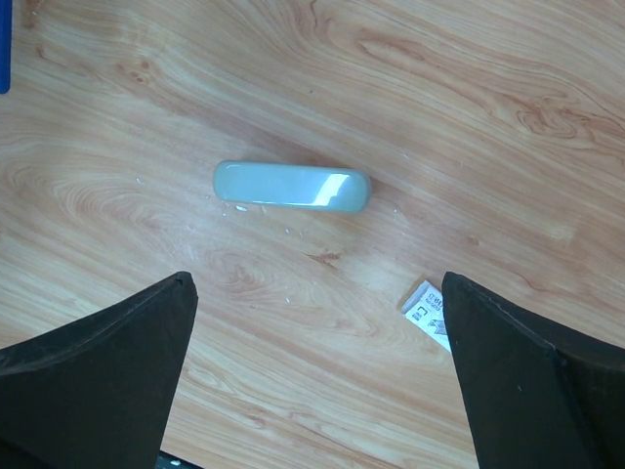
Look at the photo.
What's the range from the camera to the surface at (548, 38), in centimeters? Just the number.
29.4
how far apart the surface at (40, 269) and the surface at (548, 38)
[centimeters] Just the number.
41.9
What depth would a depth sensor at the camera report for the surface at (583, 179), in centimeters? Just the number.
30.6
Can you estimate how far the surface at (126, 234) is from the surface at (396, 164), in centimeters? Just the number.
21.3
